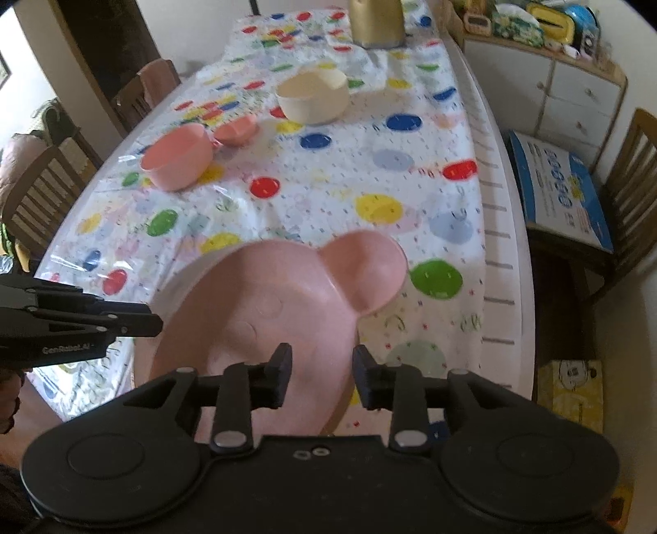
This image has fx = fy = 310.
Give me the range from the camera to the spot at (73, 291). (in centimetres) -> 17.5 centimetres
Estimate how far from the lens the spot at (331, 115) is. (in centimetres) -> 39.7 centimetres
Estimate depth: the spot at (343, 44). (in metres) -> 0.598 metres
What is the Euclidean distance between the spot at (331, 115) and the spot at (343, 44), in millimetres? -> 407 millimetres
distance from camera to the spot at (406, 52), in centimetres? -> 54.1 centimetres
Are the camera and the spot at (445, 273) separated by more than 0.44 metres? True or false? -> false
